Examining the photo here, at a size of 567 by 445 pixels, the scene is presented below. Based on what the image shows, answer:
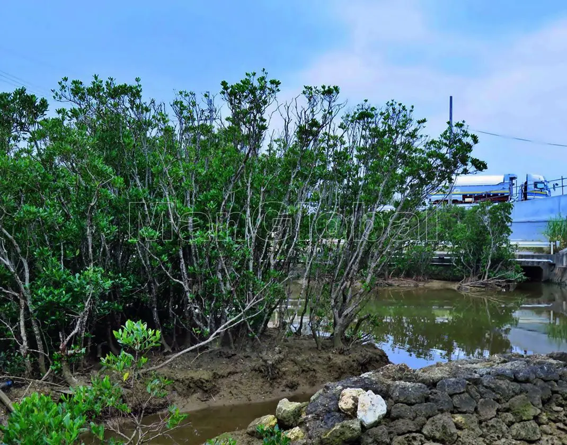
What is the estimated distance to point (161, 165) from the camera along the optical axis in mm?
5961

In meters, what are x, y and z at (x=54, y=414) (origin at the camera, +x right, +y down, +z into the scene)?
(-1.10, 0.92, 2.29)

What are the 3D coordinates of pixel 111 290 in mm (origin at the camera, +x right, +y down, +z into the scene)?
(-2081, 818, 5793)

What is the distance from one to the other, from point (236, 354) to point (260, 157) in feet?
9.12

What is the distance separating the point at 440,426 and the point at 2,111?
6.13 m

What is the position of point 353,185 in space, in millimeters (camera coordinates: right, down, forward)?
(1039, -557, 7137)

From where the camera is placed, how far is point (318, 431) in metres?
3.96

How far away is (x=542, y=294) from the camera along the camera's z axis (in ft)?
48.8

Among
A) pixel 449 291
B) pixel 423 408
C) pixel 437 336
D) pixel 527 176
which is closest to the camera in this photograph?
pixel 423 408

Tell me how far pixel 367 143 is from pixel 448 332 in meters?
4.78

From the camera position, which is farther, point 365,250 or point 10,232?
point 365,250

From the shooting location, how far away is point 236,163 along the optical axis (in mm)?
6430

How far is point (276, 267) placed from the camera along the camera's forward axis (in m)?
6.90

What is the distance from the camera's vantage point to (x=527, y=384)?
448cm

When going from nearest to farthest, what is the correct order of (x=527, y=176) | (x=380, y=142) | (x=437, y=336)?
(x=380, y=142)
(x=437, y=336)
(x=527, y=176)

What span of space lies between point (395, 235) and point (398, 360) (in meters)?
2.04

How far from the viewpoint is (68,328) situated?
5.80 m

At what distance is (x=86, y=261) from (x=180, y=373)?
5.68ft

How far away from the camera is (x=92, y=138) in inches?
231

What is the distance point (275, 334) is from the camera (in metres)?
7.21

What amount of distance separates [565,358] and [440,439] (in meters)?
2.43

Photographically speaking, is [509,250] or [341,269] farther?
[509,250]

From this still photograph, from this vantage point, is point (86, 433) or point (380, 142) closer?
point (86, 433)
